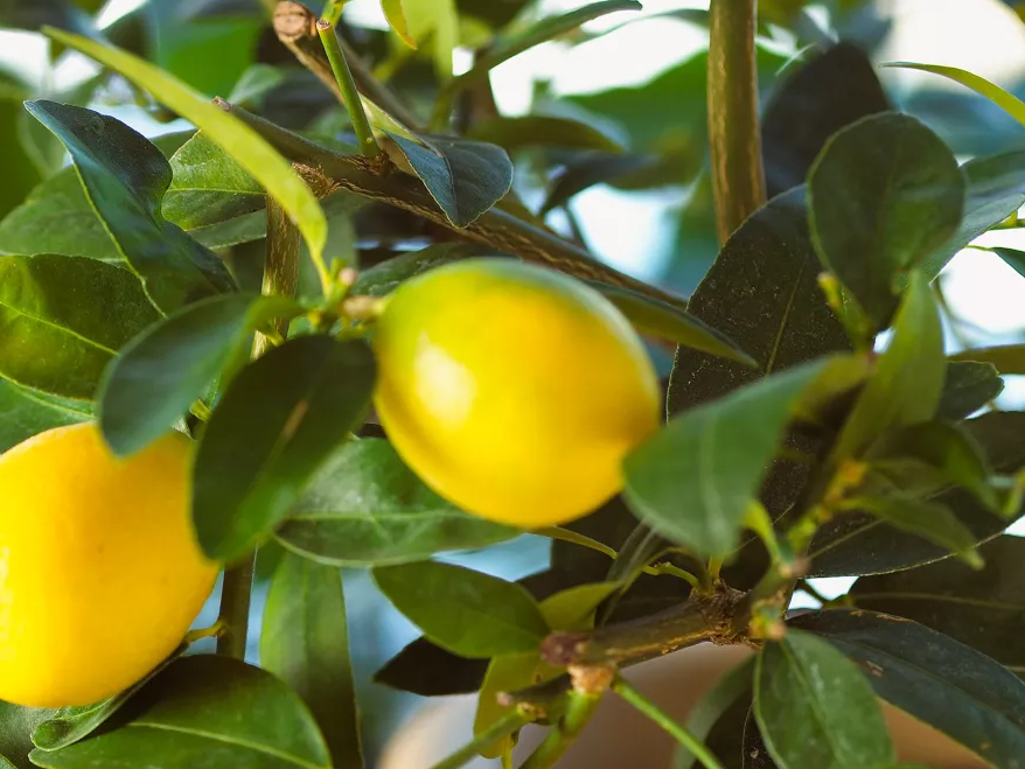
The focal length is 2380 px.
More than 0.2 m between the camera and the ripe lemon near (x=513, y=391)?
yep

Which is closer: the spot at (x=315, y=614), the spot at (x=143, y=389)?
the spot at (x=143, y=389)

How far apart, point to point, are the spot at (x=143, y=389) and the ripe lemon near (x=513, y=391)? A rough figure will do.
0.05 m

So how far away from us is the spot at (x=171, y=673) in this picture? A rough figure will do.
0.43 m

Find the distance between the spot at (x=75, y=651) and the spot at (x=171, y=673). A rough figure will do.
0.03 m

Depth reading at the spot at (x=75, y=651)? A rough figure will do.
0.40 m

